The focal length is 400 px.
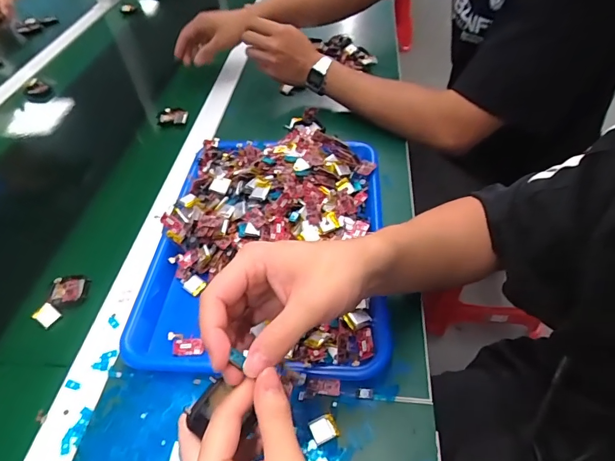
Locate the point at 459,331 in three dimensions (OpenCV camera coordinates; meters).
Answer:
(0.426, 0.282, 1.129)

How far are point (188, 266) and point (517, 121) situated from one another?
468 millimetres

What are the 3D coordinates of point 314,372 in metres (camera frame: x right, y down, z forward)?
(0.006, 0.122, 0.346)

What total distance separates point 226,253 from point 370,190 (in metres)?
0.192

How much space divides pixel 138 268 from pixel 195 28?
17.08 inches

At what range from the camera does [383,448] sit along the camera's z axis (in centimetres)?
33.1

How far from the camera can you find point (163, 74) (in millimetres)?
1216

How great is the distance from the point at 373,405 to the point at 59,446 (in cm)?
27.0

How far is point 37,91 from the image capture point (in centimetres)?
76.1

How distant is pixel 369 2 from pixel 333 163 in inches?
18.31

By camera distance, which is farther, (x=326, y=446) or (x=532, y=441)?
(x=532, y=441)

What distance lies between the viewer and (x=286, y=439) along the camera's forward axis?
232 millimetres

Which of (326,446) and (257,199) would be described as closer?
(326,446)

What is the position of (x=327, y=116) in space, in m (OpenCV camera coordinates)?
(0.032, -0.184, 0.649)

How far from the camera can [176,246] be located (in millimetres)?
454

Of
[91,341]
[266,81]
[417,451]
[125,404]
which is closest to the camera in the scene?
[417,451]

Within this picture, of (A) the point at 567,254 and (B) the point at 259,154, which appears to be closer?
(A) the point at 567,254

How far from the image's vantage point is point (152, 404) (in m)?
0.362

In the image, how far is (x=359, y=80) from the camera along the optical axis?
1.990 feet

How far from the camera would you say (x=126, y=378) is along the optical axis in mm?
380

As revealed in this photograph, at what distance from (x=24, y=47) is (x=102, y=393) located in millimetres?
987

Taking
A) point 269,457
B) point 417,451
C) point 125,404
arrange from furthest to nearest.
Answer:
point 125,404
point 417,451
point 269,457

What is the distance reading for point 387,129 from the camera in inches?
24.26
